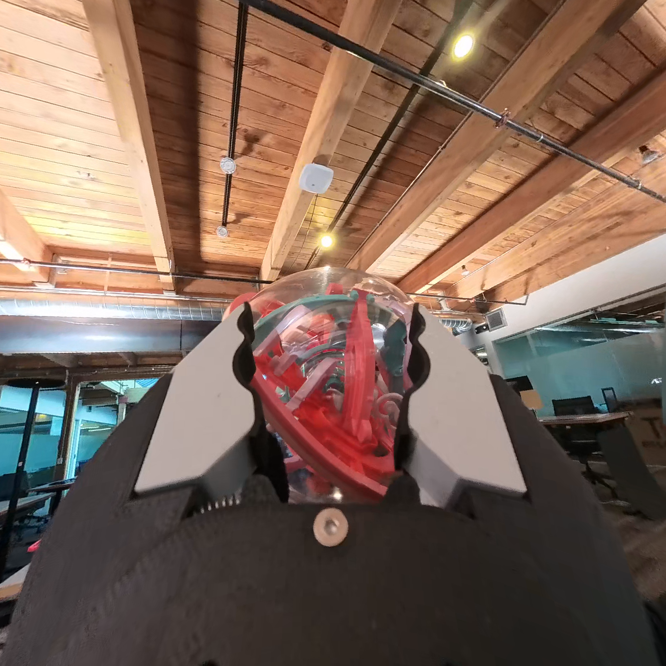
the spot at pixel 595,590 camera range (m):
0.045
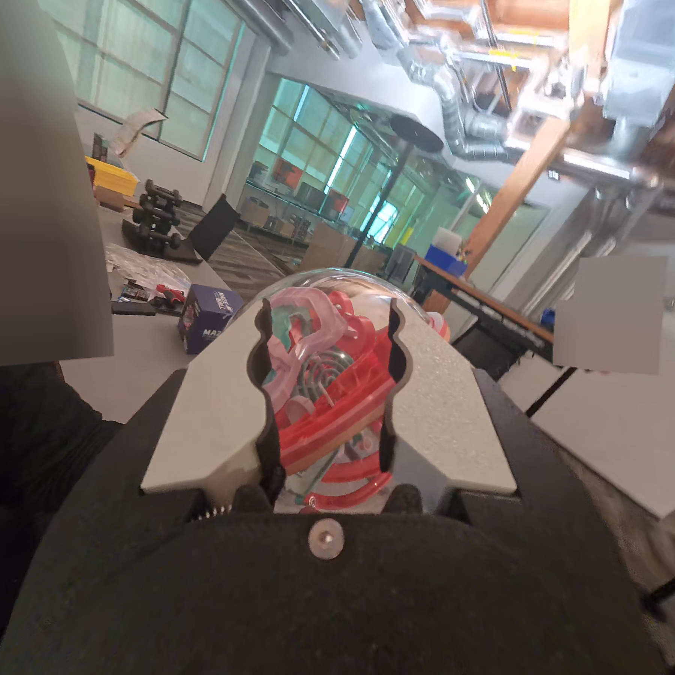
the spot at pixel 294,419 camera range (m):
0.143
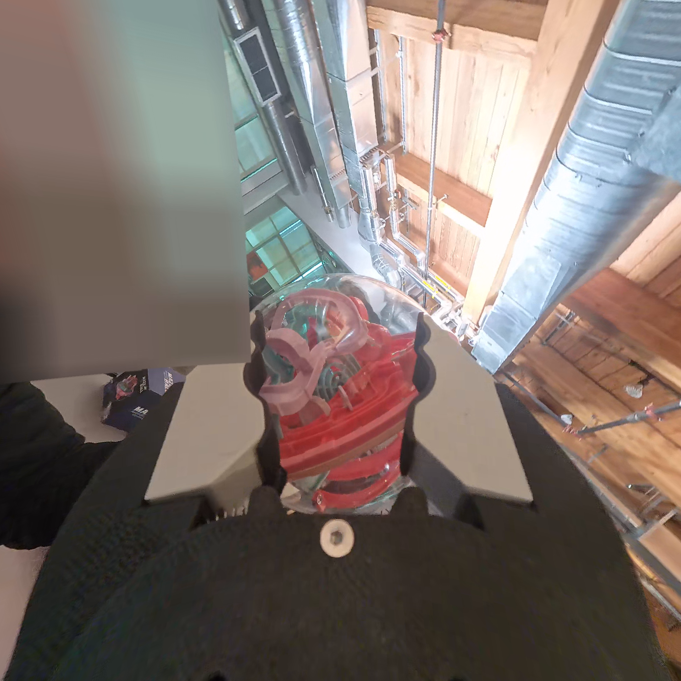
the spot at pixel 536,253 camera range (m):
1.553
